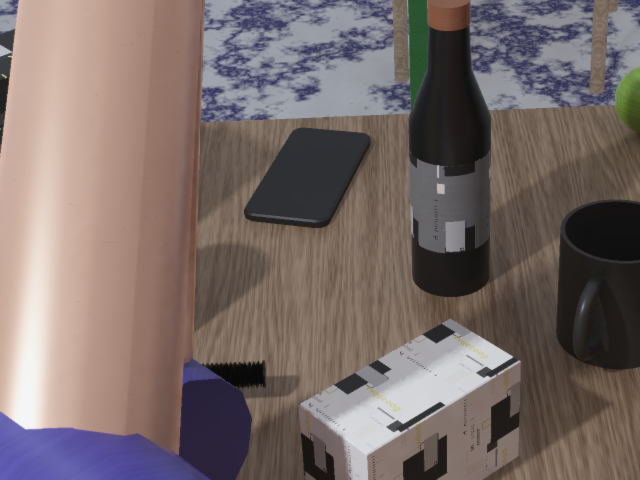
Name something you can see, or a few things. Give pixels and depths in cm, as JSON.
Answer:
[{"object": "phone", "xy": [308, 178], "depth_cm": 123.7}, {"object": "bottle", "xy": [450, 161], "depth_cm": 102.7}]

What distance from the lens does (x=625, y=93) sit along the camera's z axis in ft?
4.14

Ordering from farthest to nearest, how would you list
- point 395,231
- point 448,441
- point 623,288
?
point 395,231
point 623,288
point 448,441

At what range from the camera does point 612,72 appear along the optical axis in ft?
9.22

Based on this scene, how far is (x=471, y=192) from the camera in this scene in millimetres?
1045

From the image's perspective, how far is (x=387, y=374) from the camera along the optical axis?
35.00 inches

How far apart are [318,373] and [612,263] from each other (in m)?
0.22

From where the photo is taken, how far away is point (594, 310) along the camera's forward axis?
3.238 feet

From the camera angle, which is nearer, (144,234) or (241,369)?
(144,234)

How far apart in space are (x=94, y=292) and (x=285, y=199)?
712 millimetres

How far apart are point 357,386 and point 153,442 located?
397 mm

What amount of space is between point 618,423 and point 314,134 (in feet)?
1.50

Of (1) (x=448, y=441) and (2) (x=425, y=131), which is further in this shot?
(2) (x=425, y=131)

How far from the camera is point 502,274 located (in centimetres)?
111.3

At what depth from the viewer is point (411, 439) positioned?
0.85 m

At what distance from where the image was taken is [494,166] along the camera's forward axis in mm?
1253

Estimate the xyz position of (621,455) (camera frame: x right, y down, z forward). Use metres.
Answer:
(0.196, 0.140, 0.932)

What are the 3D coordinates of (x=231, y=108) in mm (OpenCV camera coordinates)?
(-171, -254, 2771)
